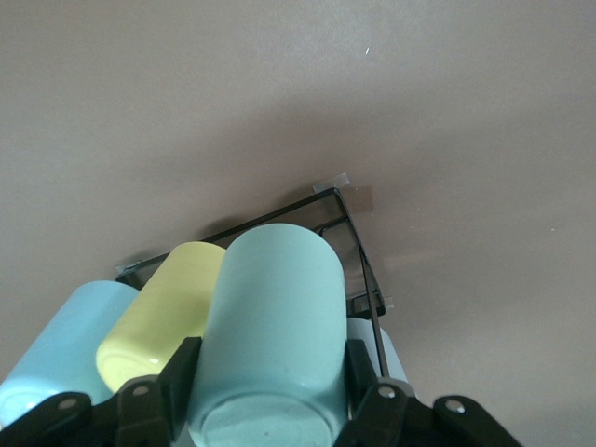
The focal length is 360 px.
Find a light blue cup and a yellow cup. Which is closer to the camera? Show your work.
Light blue cup: at (270, 390), depth ≈ 11.8 cm
Yellow cup: at (169, 311), depth ≈ 19.2 cm
Compare the depths: 11.8 < 19.2
Answer: light blue cup
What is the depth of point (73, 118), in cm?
29.4
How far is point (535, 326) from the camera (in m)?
0.350
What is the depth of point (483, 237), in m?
0.316
